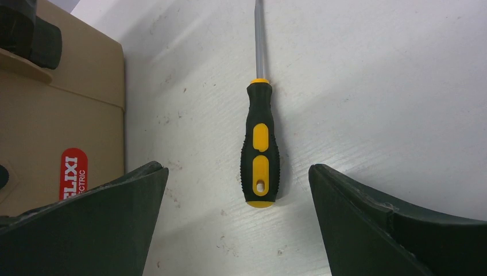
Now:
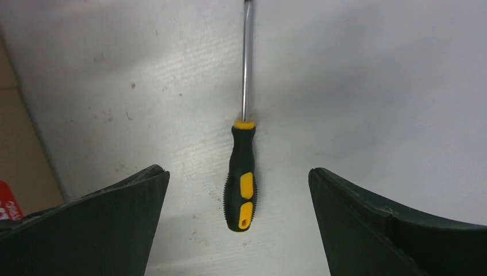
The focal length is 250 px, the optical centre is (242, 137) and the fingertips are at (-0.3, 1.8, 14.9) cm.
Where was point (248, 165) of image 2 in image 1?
[263, 117]
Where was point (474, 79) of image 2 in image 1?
out of view
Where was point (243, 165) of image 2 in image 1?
[256, 117]
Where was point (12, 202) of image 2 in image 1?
[84, 171]
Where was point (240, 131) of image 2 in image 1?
[253, 85]
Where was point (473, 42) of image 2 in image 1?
out of view
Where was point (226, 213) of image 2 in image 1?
[242, 179]
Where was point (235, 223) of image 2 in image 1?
[251, 191]
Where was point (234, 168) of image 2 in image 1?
[248, 123]
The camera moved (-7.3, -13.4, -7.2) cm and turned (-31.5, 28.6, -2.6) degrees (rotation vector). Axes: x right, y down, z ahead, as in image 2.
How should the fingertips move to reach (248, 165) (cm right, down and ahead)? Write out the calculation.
Match in image 1: (263, 117)
Lens distortion: small
Corrected for the turn = (263, 117) rotated by (31.5, -28.6, 2.6) degrees = (122, -62)
Shift in y = -62 - 165 = -227 px
Pixels from centre = -62 - 137 = -199 px
Depth = (focal length × move down - pixels from centre × move ahead) / shift = (250 × (-13.4) - (-199) × (-7.2)) / (-227) = (-3350 - 1432.8) / (-227) = -4782.8 / (-227) = 21.1 cm
Right of the camera = (x - centre x) × depth / focal length = (248 - 242) × 21.1 / 250 = 0.5 cm
Down from the camera = (y - centre y) × depth / focal length = (165 - 137) × 21.1 / 250 = 2.4 cm
Offset = (right, down, depth) - fingertips = (0.5, 2.4, 21.1) - (-0.3, 1.8, 14.9) = (0.8, 0.6, 6.2) cm
Between the fingers? no
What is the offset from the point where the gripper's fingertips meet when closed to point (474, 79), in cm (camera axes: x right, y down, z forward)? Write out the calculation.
Match in image 1: out of view, so can't triangulate
Depth by eye ≈ 19.8 cm
Right of the camera ≈ 18.5 cm
Down from the camera ≈ -4.7 cm
Offset = (right, down, depth) - fingertips = (18.5, -4.7, 19.8) - (-0.3, 1.8, 14.9) = (18.8, -6.5, 4.9) cm
Between the fingers? no
